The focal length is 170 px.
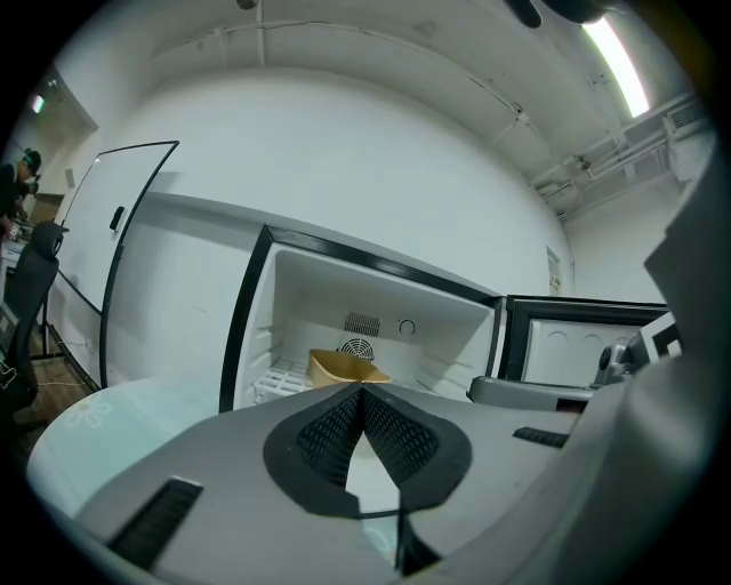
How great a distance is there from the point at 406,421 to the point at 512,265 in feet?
4.669

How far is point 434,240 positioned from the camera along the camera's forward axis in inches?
32.95

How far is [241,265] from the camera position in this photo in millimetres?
724

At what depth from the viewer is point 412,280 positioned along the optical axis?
0.239 m

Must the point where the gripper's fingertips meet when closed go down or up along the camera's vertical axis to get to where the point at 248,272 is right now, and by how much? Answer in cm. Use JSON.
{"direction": "up", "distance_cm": 7.9}

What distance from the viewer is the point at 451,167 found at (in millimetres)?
965

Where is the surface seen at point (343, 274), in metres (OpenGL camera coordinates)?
(-0.031, 0.025, -0.238)

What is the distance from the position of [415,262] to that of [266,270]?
0.737 metres

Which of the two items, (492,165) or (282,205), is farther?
(492,165)

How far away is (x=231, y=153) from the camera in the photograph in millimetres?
612

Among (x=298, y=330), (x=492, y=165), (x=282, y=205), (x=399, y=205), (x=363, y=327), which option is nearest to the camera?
(x=298, y=330)

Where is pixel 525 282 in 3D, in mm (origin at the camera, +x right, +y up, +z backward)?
(1237, 76, -1049)

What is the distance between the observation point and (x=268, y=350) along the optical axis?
265 millimetres

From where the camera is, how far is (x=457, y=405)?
6.4cm

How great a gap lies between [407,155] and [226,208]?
1.031 m

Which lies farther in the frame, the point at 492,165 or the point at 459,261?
the point at 492,165

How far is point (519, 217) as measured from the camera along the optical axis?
1133 mm

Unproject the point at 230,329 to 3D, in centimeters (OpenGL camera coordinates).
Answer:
(-16.7, -4.6, -17.9)

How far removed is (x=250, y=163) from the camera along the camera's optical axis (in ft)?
2.089

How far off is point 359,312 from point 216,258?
31.66 inches

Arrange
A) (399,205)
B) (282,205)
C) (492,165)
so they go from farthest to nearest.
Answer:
(492,165), (399,205), (282,205)

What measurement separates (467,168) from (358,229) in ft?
3.502

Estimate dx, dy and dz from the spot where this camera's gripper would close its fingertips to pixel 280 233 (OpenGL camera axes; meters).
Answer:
(-0.119, 0.130, -0.095)

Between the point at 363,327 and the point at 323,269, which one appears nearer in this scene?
the point at 323,269

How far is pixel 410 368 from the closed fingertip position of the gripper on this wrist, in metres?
0.378

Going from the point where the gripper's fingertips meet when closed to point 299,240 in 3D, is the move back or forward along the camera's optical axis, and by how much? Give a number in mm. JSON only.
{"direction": "forward", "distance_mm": 100}

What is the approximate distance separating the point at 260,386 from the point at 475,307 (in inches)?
14.38
